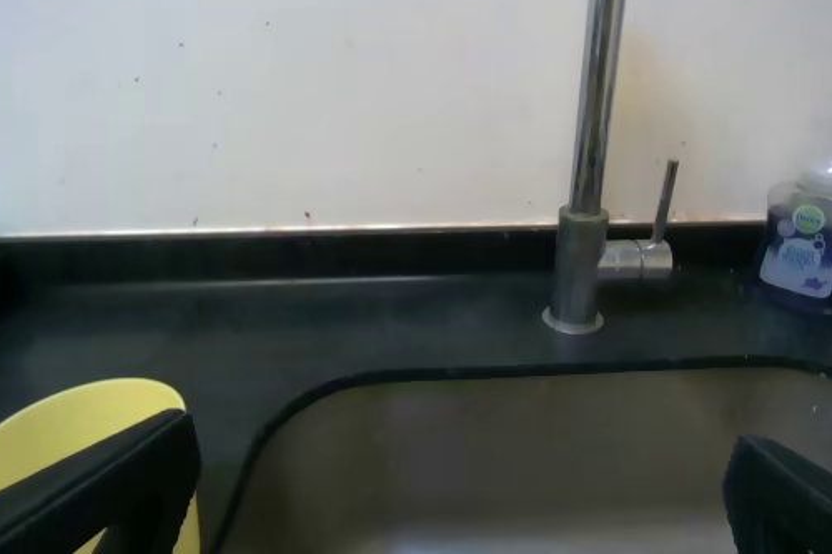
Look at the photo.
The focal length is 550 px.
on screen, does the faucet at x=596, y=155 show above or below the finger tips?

above

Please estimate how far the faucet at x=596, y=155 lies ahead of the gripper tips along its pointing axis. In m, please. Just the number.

0.315

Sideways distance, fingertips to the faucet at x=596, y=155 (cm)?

right 9.1

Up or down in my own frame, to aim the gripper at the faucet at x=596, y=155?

down

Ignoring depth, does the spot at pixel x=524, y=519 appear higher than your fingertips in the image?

no

